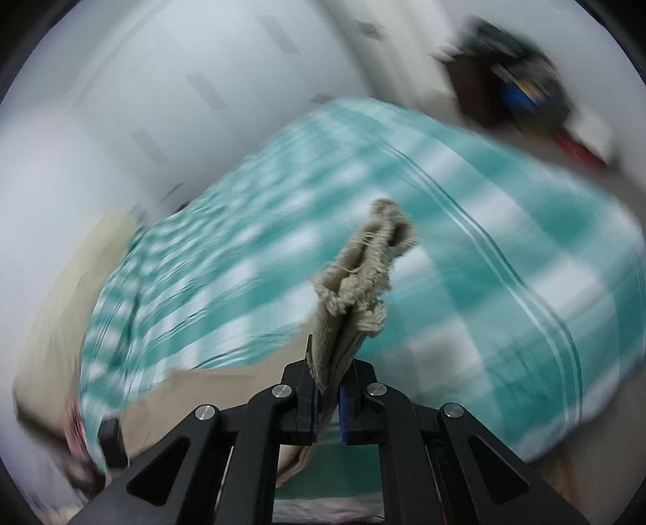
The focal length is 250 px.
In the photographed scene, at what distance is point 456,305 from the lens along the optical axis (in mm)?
272

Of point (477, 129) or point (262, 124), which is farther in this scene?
point (262, 124)

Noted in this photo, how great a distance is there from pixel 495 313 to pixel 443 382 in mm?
98

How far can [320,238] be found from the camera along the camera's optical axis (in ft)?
1.662

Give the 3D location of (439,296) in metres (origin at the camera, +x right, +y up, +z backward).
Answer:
(0.143, -0.024, -0.294)

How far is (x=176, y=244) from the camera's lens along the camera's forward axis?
1.178 metres

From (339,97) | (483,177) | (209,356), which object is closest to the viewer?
(483,177)

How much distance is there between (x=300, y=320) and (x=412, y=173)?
0.371 metres

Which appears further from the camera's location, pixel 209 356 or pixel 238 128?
pixel 238 128

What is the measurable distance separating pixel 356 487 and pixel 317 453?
0.062 metres

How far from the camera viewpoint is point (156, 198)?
6.721 feet

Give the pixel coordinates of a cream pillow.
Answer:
[68,275]

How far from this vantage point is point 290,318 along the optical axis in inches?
16.44

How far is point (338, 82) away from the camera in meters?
1.642

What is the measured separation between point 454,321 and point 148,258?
1465 millimetres

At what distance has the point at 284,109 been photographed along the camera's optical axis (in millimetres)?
1765

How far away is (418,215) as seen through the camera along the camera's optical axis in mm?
400

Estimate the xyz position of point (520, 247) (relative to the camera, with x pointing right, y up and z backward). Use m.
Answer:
(0.256, 0.039, -0.255)
